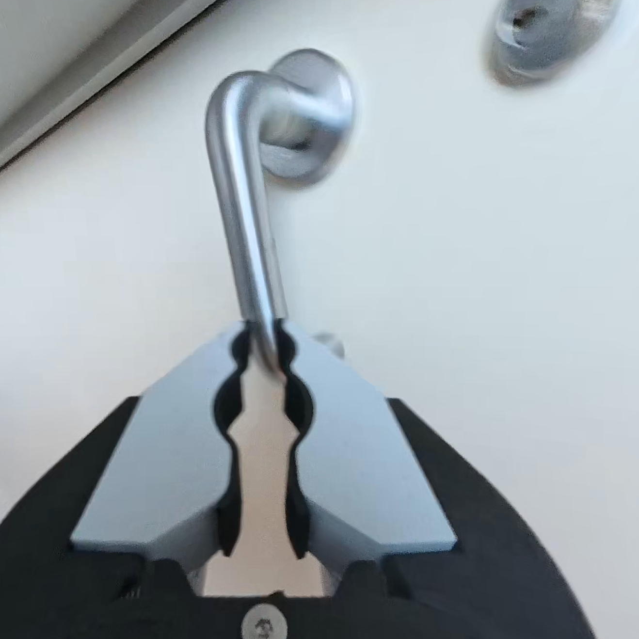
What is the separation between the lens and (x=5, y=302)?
0.383 m

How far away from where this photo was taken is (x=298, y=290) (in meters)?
0.210

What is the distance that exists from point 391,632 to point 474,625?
0.013m

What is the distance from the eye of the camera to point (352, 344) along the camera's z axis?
8.05 inches

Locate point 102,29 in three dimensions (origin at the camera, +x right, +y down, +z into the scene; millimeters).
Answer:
(-122, -157, 217)

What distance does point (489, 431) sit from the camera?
0.186 metres

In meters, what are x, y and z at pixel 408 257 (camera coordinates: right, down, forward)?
(0.037, -0.025, 0.184)

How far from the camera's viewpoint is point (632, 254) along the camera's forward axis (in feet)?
0.499

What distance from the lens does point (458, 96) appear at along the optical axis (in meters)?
0.162

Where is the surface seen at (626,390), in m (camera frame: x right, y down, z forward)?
(0.111, 0.028, 0.161)

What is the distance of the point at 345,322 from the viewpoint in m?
0.203

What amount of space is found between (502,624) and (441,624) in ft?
0.035

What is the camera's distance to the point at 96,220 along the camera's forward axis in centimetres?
27.7

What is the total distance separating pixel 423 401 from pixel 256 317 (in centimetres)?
9.7

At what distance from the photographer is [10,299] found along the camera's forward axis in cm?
37.6
